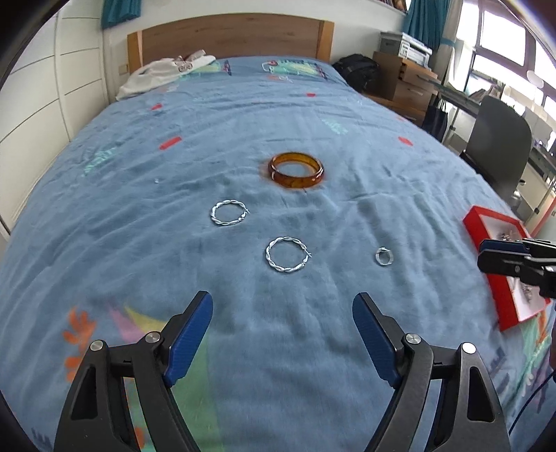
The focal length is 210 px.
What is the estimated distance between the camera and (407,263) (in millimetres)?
202

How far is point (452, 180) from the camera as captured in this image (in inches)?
13.85

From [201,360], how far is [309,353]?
83 millimetres

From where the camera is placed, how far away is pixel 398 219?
0.790 ft

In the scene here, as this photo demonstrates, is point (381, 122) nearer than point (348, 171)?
No

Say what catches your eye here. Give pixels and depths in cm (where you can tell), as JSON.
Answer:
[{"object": "wooden headboard", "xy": [226, 36]}, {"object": "black backpack", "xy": [358, 70], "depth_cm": 117.3}, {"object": "big bed", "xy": [243, 139], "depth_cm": 34.1}, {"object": "dark desk chair", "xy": [496, 139]}]

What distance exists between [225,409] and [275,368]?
5.1 centimetres

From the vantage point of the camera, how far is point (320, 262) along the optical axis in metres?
0.199

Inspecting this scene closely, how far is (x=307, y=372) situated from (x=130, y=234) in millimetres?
221

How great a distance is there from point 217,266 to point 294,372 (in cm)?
11.1

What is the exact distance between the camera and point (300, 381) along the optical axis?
13.2cm

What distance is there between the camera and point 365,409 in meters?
0.117

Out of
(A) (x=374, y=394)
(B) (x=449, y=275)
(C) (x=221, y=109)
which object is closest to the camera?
(A) (x=374, y=394)

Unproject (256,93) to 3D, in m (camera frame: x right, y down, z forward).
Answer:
(-0.087, -0.484, 0.601)

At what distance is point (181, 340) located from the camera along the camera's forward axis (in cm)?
7.1

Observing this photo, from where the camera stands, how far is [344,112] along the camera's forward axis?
53.2cm

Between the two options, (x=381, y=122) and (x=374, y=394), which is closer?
(x=374, y=394)

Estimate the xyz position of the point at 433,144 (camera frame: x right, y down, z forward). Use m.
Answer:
(0.478, -0.292, 0.504)
